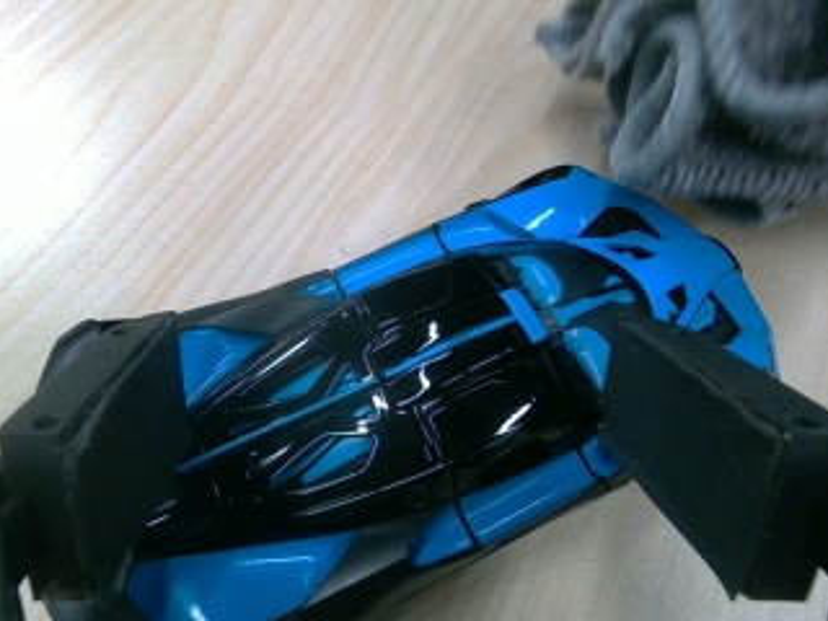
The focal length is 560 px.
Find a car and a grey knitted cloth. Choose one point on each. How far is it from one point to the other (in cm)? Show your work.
Car: at (394, 381), depth ≈ 10.4 cm
Grey knitted cloth: at (743, 78), depth ≈ 10.5 cm
Gap across the image ≈ 8.8 cm
Depth gap = 10.5 − 10.4 = 0.1 cm
Total distance = √(gap across the image² + depth gap²) = √(8.8² + 0.1²) = 8.8 cm
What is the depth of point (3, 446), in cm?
6.3
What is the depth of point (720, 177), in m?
0.12
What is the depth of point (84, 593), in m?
0.07
